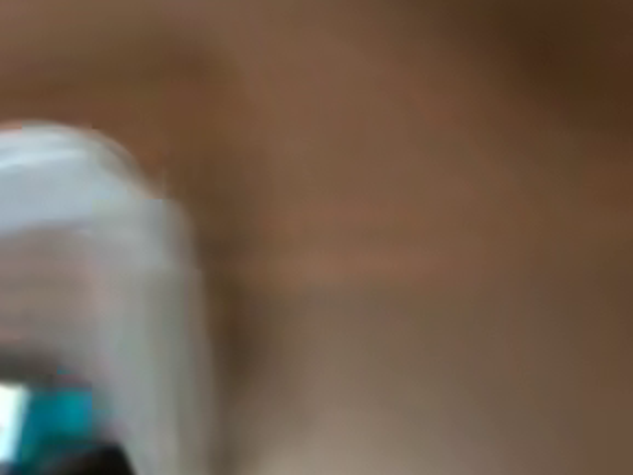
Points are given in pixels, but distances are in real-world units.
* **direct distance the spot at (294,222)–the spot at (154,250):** 7 cm
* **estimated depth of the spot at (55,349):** 36 cm
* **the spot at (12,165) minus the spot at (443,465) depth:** 5 cm
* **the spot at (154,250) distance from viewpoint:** 36 cm
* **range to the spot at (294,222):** 35 cm
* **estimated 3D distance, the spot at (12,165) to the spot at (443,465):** 26 cm
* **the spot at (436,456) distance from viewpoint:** 32 cm
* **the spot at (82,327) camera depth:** 36 cm
